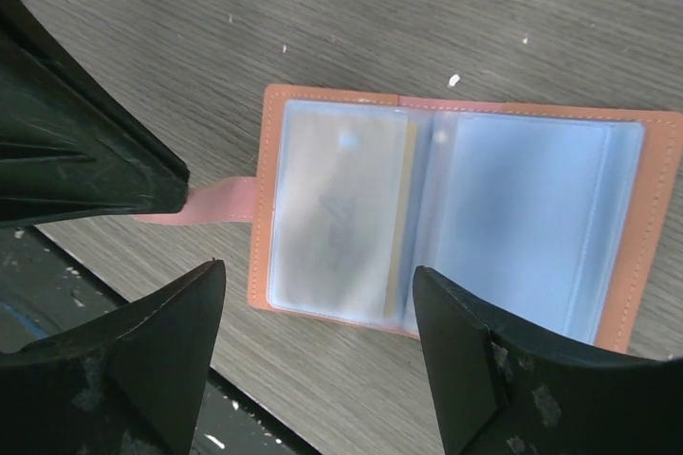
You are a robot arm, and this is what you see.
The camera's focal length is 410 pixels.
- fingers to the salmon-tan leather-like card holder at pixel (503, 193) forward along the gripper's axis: 3.3 cm
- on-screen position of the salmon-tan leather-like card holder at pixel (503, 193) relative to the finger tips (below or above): Above
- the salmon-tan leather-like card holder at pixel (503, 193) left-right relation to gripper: Right
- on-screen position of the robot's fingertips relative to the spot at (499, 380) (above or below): Above
